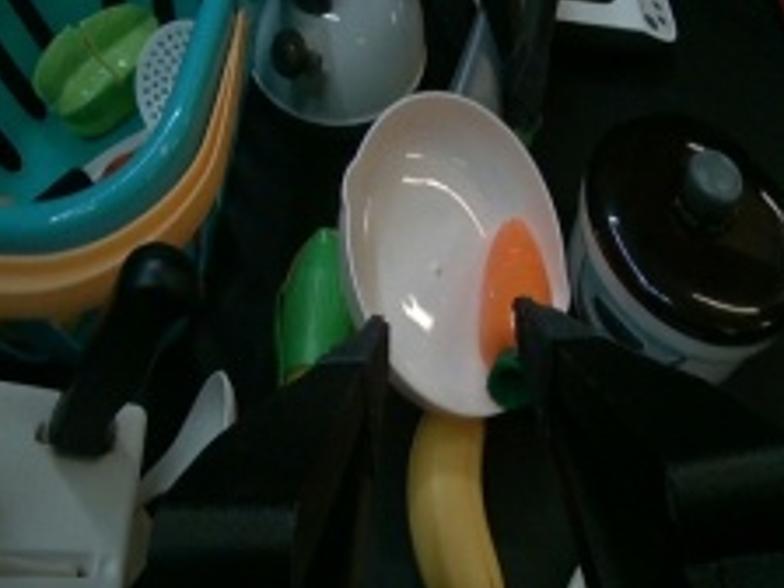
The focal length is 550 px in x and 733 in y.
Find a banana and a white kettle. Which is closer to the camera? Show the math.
Banana: at (456, 530), depth ≈ 22.9 cm
White kettle: at (344, 47), depth ≈ 33.1 cm
Depths: 22.9 < 33.1
Closer to the camera: banana
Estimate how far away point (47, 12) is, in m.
0.332
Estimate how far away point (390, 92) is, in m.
0.351
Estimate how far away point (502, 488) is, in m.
0.271
